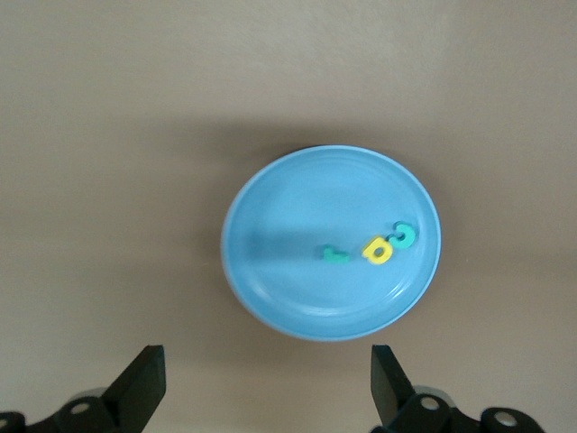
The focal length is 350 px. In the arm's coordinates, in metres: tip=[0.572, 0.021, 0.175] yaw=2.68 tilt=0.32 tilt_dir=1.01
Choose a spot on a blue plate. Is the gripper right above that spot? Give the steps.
Blue plate: pixel (301, 225)
Where the gripper would land: (285, 212)
Offset right in the image ~ 0.014 m
Offset up in the image ~ -0.013 m
Image right, in the arm's axes = (cos(yaw), sin(yaw)) = (cos(2.68), sin(2.68)) = (-0.895, 0.445)
Image up, in the arm's axes = (-sin(yaw), cos(yaw)) = (-0.445, -0.895)
Move = offset right * image right + offset up * image up = 0.014 * (-0.895, 0.445) + (-0.013) * (-0.445, -0.895) = (-0.007, 0.018) m
Goal = tip + move = (0.572, 0.021) + (-0.007, 0.018) = (0.565, 0.039) m
Distance to move = sqrt((-0.007)**2 + 0.018**2) = 0.019 m
Lined up (within 0.02 m)? 0.019 < 0.02, so yes
